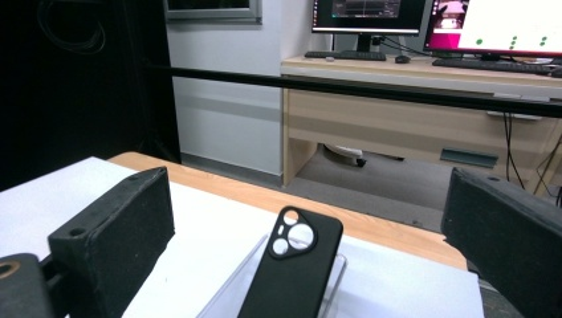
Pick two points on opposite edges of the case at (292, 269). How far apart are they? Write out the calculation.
Real size ≈ 7.6 cm
Endpoints: (262, 257), (328, 284)
Apparent size = √((328 − 262)² + (284 − 257)²) = 71 px
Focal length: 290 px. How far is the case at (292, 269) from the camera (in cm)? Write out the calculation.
Distance = focal length × real size / apparent size = 290 × 7.6 / 71 = 31.0 cm
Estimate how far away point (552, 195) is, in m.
1.20
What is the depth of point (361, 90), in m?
1.05
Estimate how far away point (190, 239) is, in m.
0.44
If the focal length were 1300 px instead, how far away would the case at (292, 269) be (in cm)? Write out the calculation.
Distance = focal length × real size / apparent size = 1300 × 7.6 / 71 = 139.2 cm
